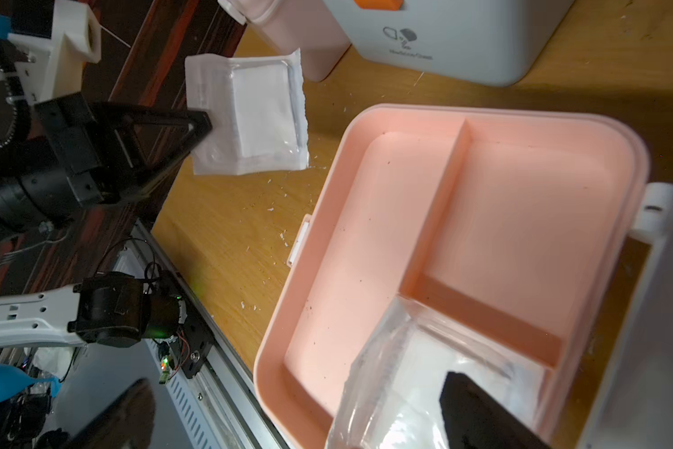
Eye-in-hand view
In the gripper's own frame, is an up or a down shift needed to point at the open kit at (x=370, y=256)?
down
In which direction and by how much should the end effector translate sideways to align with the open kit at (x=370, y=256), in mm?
right: 54
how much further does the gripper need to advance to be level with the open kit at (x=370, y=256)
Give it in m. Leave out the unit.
0.12
